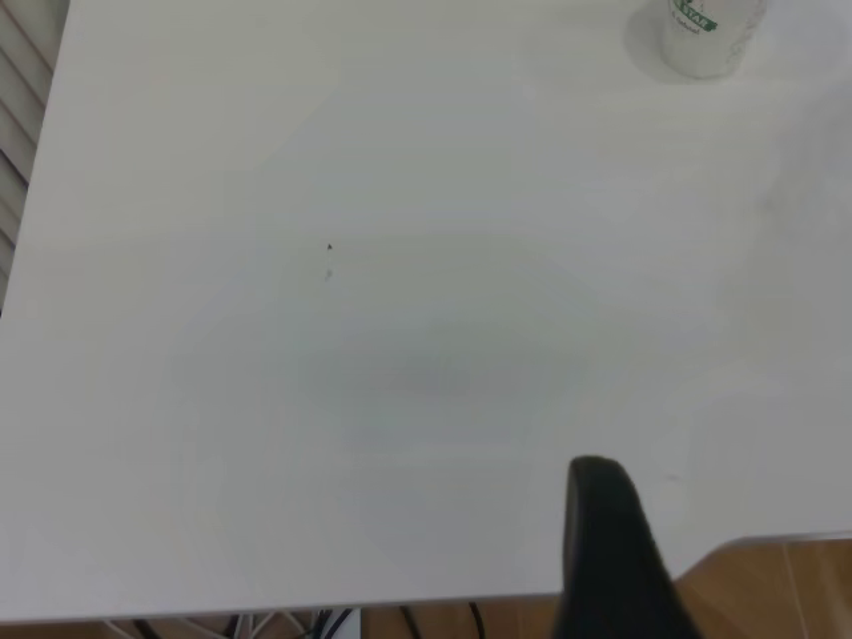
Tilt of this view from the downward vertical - 26°
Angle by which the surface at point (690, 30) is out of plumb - 3°
